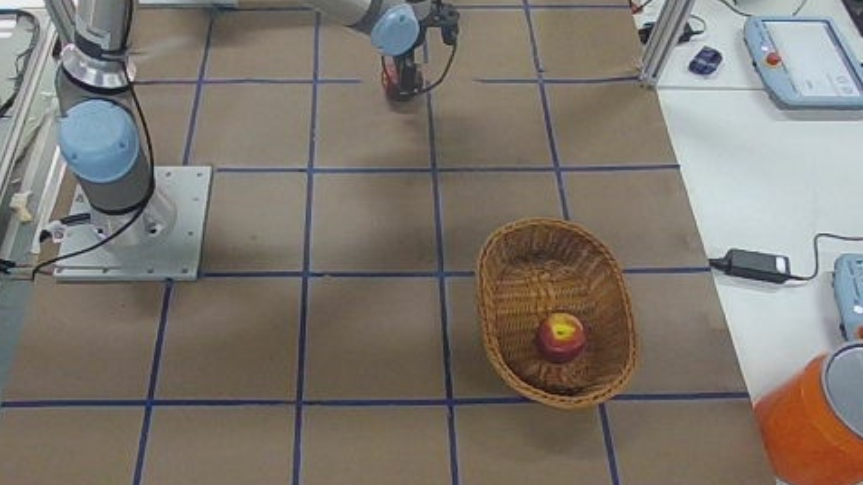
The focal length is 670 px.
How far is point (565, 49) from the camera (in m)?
1.46
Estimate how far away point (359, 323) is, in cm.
113.3
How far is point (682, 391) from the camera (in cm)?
106.3
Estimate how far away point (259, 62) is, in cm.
144.9
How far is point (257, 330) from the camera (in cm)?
112.7
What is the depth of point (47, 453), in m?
1.02
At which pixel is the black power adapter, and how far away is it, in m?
(740, 263), 1.259 m
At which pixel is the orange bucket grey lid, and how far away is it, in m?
(849, 417), 0.909 m
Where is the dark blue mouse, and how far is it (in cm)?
(708, 60), 152.7 cm
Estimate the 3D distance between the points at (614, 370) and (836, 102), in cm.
93.7
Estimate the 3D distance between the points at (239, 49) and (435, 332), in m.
0.80
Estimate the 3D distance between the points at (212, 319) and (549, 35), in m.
0.98
